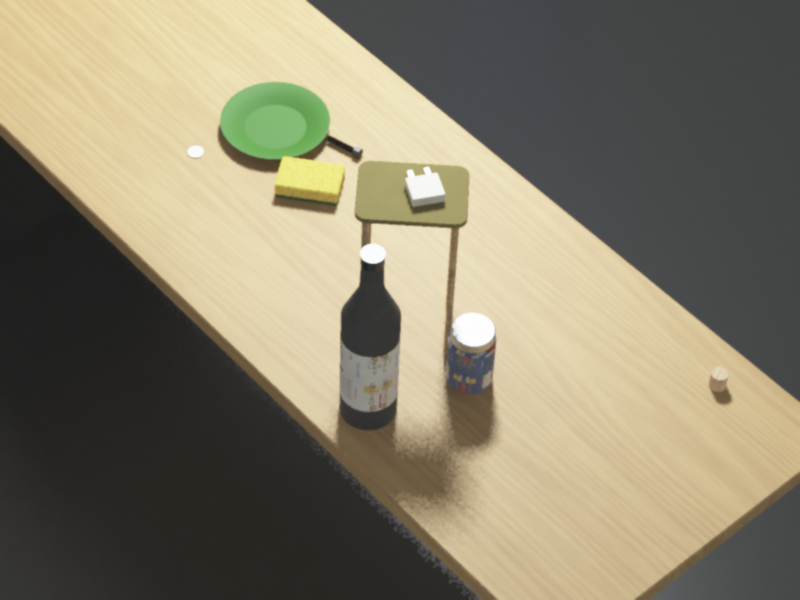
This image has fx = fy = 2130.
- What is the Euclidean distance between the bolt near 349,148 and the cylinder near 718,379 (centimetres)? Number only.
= 65
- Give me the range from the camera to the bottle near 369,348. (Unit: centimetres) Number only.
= 263
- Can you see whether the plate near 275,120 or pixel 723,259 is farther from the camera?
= pixel 723,259
